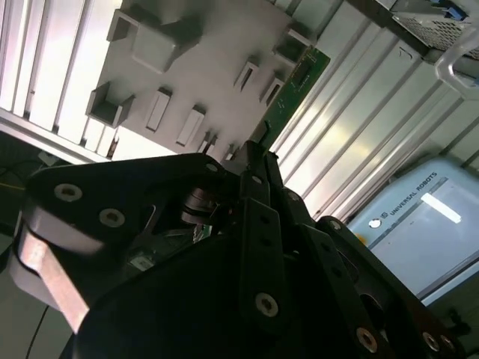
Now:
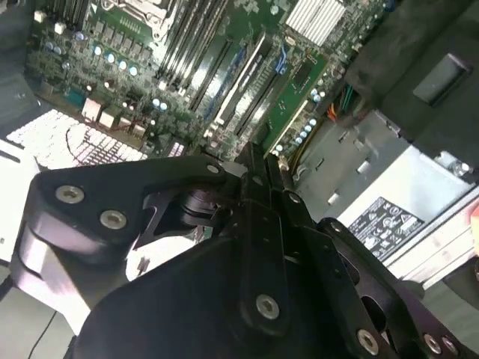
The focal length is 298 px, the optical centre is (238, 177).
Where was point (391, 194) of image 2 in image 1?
out of view
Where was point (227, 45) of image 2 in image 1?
out of view
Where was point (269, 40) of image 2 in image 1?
out of view
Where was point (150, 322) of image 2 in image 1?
on the gripper
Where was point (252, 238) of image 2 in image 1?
on the gripper
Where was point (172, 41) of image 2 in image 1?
out of view
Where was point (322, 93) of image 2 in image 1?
out of view
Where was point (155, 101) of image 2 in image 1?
out of view
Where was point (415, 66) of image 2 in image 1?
out of view
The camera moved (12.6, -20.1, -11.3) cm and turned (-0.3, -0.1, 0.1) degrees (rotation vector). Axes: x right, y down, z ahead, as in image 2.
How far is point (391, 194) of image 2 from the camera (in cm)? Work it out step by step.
In image 1: out of view, so can't triangulate
Estimated depth ≈ 23.0 cm
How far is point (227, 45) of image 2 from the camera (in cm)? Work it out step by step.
In image 1: out of view, so can't triangulate
Estimated depth ≈ 31.0 cm
